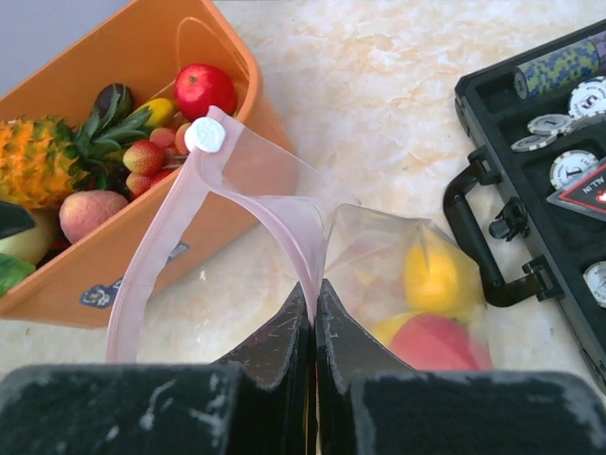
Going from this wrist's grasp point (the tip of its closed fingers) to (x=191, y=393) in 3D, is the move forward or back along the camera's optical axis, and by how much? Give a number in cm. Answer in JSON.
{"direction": "back", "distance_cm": 11.6}

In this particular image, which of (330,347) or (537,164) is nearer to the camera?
(330,347)

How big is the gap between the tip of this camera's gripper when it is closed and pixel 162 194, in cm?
24.7

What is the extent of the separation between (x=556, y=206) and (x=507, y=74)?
15.1cm

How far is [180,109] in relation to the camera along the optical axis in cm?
53.5

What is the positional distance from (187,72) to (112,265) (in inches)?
10.18

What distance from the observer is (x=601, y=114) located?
0.347 metres

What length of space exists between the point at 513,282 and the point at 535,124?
15.9 cm

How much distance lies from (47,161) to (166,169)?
117 mm

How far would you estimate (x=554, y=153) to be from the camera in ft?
1.186

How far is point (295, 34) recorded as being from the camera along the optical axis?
620 mm

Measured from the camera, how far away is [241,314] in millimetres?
468

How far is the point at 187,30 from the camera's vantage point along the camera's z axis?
0.512m

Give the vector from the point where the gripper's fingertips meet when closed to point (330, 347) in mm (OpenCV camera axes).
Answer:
(2, 4, -63)

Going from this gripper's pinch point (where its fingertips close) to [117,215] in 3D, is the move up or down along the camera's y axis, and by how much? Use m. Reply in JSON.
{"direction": "up", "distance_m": 0.032}

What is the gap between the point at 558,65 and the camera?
1.235 ft

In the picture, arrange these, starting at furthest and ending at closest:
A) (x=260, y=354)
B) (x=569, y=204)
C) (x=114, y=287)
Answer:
(x=114, y=287) > (x=569, y=204) > (x=260, y=354)

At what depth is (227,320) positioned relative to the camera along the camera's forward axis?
0.471 metres

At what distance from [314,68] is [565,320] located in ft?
1.443

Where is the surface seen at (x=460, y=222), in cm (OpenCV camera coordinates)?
(15.6, -0.5, 39.8)

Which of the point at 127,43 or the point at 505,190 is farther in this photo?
the point at 127,43

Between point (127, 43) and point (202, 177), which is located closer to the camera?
point (202, 177)

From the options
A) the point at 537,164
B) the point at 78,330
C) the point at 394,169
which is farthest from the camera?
the point at 78,330

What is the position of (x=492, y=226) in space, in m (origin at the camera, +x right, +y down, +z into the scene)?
(0.180, -0.001, 0.377)

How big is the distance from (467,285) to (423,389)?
33.1 cm

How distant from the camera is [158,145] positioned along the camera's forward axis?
1.472 ft

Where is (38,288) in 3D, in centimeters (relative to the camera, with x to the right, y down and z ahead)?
(-23.8, 5.5, 37.9)
